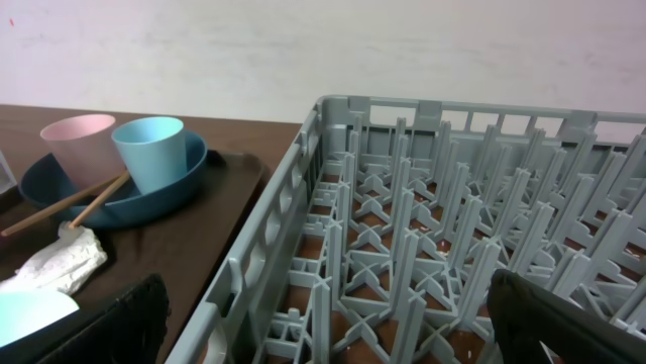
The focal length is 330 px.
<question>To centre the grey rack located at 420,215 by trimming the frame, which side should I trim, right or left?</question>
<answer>left</answer>
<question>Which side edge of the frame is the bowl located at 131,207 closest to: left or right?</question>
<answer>left</answer>
